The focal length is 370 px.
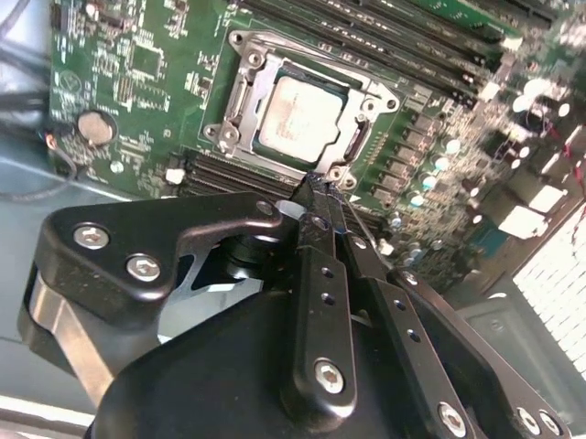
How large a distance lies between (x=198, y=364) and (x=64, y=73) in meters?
0.21

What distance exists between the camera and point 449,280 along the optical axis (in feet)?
0.91

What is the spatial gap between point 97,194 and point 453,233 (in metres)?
0.25

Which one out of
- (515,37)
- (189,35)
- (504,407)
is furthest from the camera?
(189,35)

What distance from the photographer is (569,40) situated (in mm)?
192

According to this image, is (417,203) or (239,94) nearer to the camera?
(239,94)

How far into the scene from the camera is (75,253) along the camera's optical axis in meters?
0.06

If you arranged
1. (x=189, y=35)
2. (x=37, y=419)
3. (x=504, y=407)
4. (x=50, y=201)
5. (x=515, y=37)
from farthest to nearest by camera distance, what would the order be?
(x=50, y=201), (x=189, y=35), (x=515, y=37), (x=37, y=419), (x=504, y=407)

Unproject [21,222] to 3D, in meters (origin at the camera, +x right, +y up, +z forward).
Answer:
(-0.148, -0.003, 0.197)

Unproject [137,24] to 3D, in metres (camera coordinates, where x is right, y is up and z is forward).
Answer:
(-0.082, 0.104, 0.193)

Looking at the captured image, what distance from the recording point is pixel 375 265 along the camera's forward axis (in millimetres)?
112

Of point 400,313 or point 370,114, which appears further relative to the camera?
point 370,114

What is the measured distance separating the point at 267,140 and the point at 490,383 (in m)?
0.17

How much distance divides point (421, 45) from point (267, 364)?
7.46 inches

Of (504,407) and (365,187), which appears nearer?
(504,407)

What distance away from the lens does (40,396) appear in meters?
0.12

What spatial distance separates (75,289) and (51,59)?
0.646 feet

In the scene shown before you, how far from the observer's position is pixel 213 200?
0.330ft

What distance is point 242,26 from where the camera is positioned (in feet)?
0.63

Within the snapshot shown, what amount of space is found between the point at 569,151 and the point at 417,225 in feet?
0.32

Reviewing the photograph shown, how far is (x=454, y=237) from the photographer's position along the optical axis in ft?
0.86

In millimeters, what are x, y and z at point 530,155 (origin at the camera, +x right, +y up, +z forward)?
(150, 39, 225)

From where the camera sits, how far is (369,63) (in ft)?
0.65
